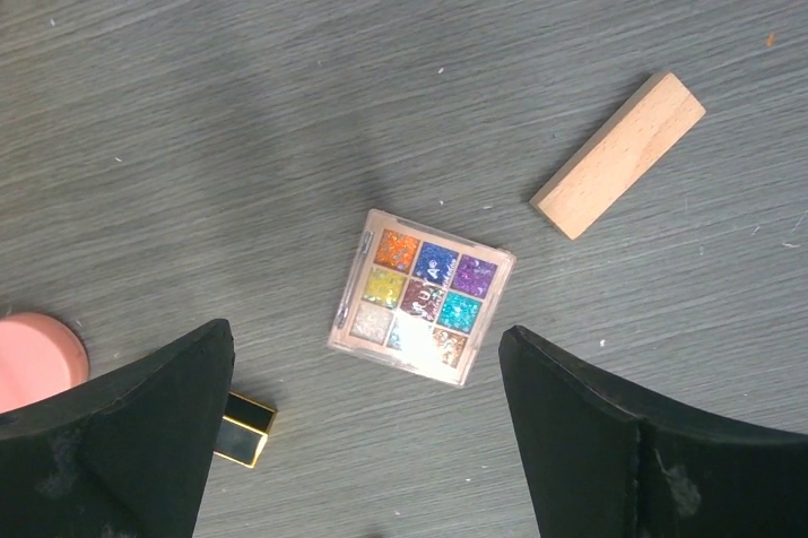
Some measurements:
Query: If this photo were rotated 180 degrees, would the pink compact end up right of centre?
Result: yes
Query: If this photo were flipped top to bottom, would the pink compact appear to the left or right of the plain wooden block at (654, 118)?
Result: left
Query: If objects in the photo were listed from top to bottom, which of the eyeshadow palette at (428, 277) or the plain wooden block at (654, 118) would come earlier?
Result: the plain wooden block
Query: Pulling the plain wooden block at (654, 118) to centre it in the picture: is the trailing edge its left or right side?
Result: right
